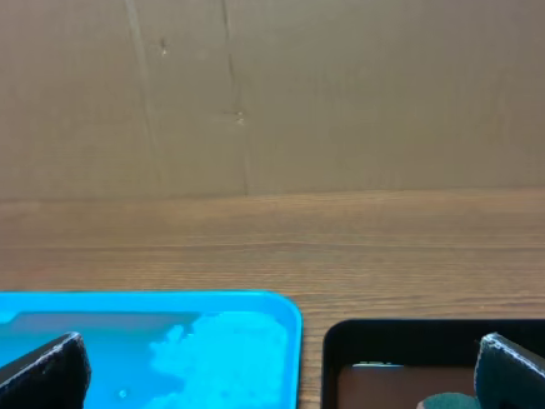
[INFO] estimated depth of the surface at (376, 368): 310 millimeters
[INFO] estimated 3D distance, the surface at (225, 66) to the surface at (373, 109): 222 millimeters
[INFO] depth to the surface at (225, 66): 591 millimeters
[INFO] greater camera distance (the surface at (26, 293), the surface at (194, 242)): the surface at (194, 242)
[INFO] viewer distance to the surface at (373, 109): 579 millimeters
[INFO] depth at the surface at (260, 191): 660 millimeters
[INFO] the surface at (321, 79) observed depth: 574 millimeters
